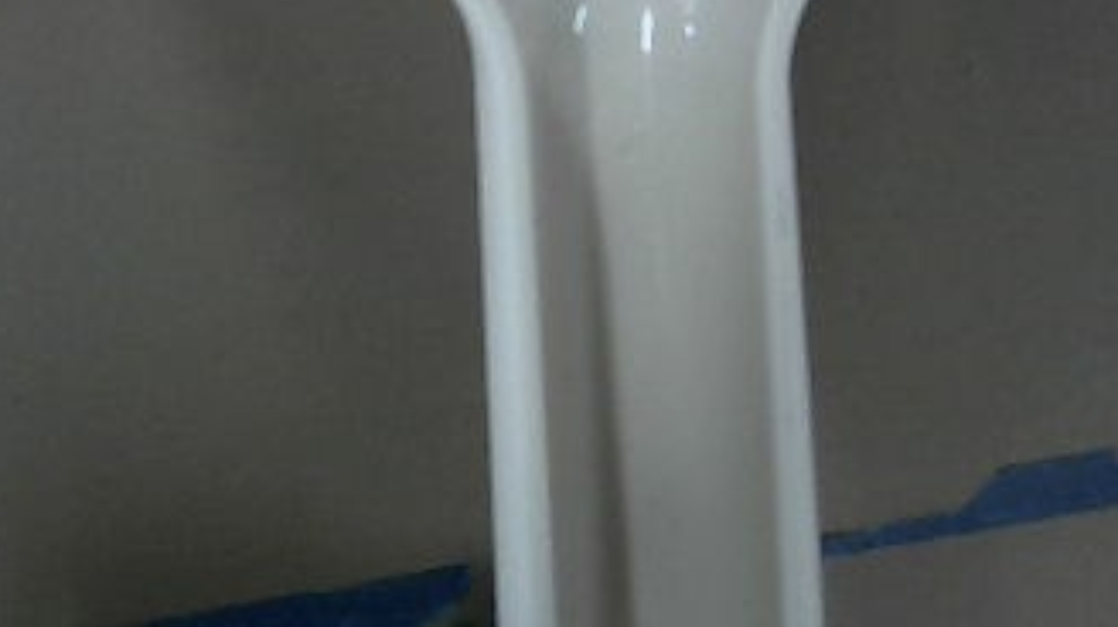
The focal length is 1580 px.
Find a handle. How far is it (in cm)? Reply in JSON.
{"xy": [656, 529], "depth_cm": 16.7}
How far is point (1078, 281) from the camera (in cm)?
26.8
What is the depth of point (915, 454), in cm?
26.7
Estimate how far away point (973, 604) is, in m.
0.27
